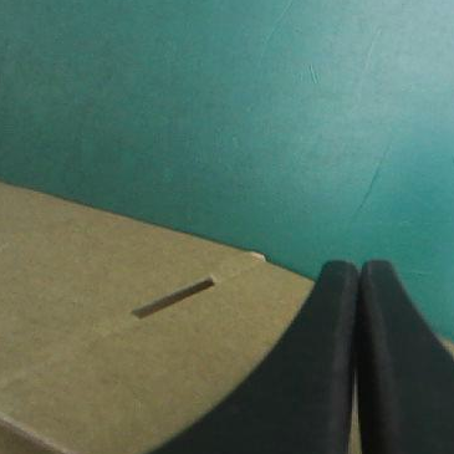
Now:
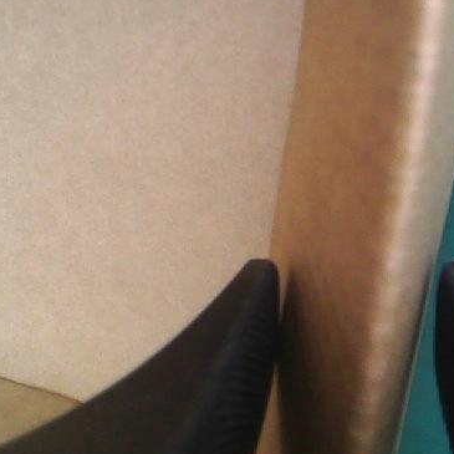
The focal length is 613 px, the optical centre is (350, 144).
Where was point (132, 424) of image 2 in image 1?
on the gripper
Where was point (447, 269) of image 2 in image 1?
on the gripper
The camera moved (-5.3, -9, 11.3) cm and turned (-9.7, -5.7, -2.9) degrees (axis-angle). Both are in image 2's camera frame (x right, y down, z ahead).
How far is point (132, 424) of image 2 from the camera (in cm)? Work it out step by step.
In image 1: it moves with the camera, so can't triangulate
Depth by eye: about 6.7 cm
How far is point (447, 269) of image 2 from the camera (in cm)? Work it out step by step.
In image 1: it moves with the camera, so can't triangulate
Depth by eye: about 11.4 cm
